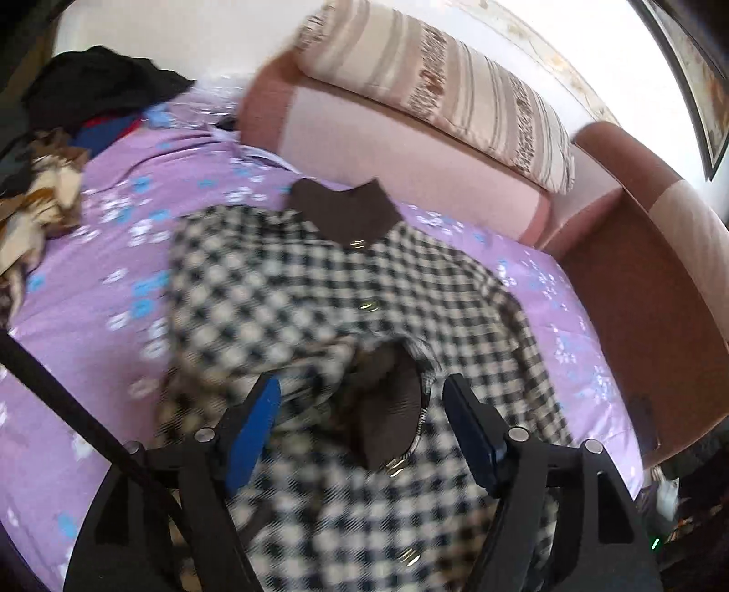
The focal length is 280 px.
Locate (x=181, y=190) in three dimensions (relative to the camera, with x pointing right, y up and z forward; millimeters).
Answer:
(-267, 167, 324)

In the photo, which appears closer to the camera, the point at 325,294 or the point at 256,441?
the point at 256,441

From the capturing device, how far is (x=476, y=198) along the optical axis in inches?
22.57

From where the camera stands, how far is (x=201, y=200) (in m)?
0.33

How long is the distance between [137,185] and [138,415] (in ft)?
1.06

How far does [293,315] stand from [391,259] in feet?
0.57

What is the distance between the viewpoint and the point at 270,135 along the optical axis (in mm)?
437

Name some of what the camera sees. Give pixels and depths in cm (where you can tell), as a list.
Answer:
- coat [318,283]: 31.8 cm
- bed [91,283]

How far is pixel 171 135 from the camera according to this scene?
32.6 cm

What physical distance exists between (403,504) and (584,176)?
97.6 cm

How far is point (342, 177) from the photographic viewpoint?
512 millimetres

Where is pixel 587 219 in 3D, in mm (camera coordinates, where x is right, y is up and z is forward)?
(682, 260, 622)

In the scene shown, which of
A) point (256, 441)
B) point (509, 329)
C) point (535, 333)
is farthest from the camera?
point (535, 333)

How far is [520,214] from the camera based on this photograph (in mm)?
617

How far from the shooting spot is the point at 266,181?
415mm

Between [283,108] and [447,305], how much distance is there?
1.475 feet

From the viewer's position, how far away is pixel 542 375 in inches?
12.50

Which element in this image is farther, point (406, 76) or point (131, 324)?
point (406, 76)
